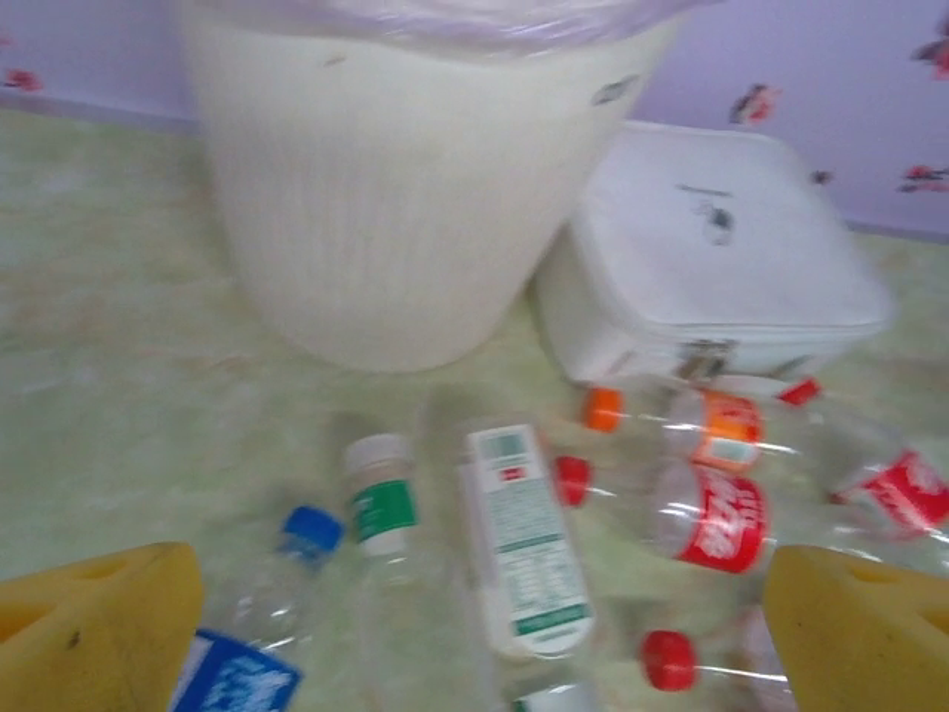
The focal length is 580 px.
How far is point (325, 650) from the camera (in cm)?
31.2
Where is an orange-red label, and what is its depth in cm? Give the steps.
Position in the image: (733, 429)
Opposite edges: (701, 428), (761, 438)
Span in pixels = √((761 − 701)² + (438 − 428)²) = 61 px
Real span ≈ 4.3 cm
Distance from the camera = focal length × real span ÷ span in pixels = 580 × 4.3 ÷ 61 = 40.9 cm
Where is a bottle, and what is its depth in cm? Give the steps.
Position in the image: (258, 622)
Opposite edges: (214, 598), (312, 634)
Span in pixels = √((312 − 214)² + (634 − 598)²) = 104 px
Real span ≈ 5.6 cm
Distance from the camera = focal length × real span ÷ span in pixels = 580 × 5.6 ÷ 104 = 31.2 cm
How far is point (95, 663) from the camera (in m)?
0.069
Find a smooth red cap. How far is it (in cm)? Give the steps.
Position in the image: (668, 653)
Opposite edges: (641, 660), (696, 660)
Span in pixels = 696 − 641 = 55 px
Real span ≈ 2.9 cm
Distance from the camera = focal length × real span ÷ span in pixels = 580 × 2.9 ÷ 55 = 30.6 cm
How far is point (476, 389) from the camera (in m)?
0.424
